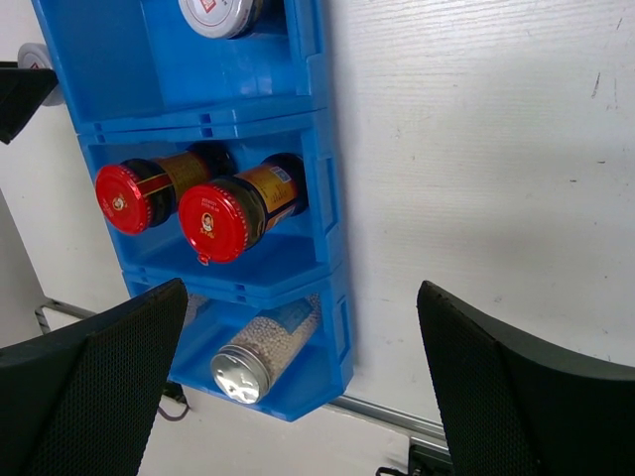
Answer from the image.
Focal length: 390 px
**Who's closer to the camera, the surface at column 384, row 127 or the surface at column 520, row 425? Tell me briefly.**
The surface at column 520, row 425, by the look of it.

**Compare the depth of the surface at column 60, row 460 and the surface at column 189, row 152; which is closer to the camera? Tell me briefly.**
I'd say the surface at column 60, row 460.

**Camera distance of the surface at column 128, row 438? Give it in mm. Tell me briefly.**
Roughly 106 millimeters from the viewpoint.

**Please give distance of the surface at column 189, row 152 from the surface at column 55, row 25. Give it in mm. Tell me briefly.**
156 millimeters or so.

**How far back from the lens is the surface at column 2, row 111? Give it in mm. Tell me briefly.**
About 356 millimeters from the camera.

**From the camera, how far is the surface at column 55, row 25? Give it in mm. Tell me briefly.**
Roughly 348 millimeters from the viewpoint.

